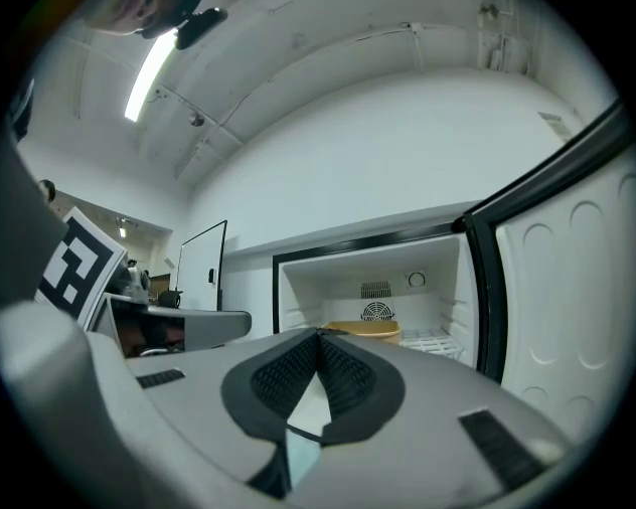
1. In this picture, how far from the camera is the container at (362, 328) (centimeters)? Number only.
34.1
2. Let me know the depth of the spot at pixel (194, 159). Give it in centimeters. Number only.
177.2
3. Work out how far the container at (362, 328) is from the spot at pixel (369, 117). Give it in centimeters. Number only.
132.3
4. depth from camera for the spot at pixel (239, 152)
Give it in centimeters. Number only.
170.4
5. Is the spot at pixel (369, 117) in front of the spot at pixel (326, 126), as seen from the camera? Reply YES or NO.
YES.
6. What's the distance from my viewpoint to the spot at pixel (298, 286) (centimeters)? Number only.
38.6
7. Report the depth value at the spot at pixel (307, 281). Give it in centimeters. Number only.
42.1
